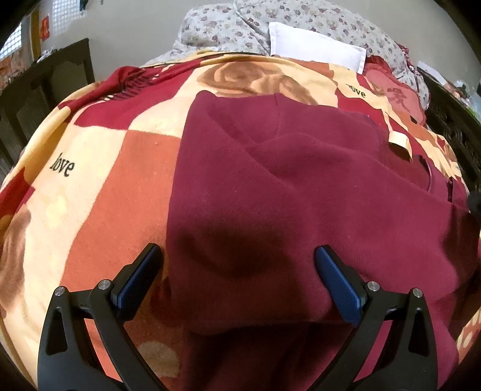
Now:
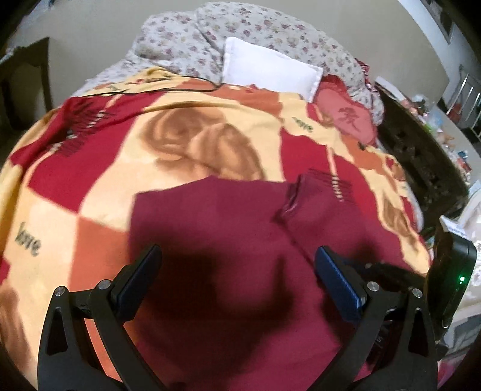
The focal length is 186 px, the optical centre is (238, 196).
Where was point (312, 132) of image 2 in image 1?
[365, 97]
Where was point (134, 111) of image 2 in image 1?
[191, 66]
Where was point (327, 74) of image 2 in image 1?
[370, 55]
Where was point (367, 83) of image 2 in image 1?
[409, 65]
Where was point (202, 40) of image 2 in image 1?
[245, 26]
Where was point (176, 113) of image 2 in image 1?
[233, 64]
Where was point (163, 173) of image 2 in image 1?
hidden
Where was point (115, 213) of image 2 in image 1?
[170, 121]
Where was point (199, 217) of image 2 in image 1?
[266, 119]
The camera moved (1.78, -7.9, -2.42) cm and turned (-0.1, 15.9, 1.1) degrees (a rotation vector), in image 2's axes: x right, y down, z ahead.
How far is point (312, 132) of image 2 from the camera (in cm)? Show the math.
Match in image 1: (365, 97)
Lens distortion: too large to triangulate
Depth by eye ≈ 39.4 cm
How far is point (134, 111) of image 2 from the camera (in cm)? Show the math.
Match in image 1: (191, 66)
Lens distortion: too large to triangulate
Depth by eye ≈ 23.3 cm
